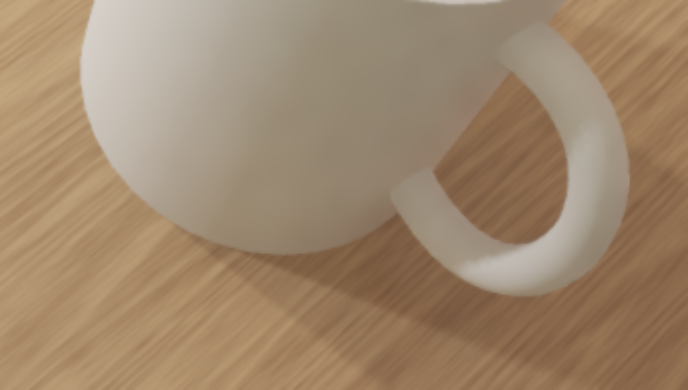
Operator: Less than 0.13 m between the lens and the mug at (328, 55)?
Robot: no
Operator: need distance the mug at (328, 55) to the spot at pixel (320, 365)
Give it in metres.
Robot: roughly 0.087 m
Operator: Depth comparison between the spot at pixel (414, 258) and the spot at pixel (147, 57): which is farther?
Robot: the spot at pixel (414, 258)
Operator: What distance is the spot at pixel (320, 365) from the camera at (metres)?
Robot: roughly 0.333 m
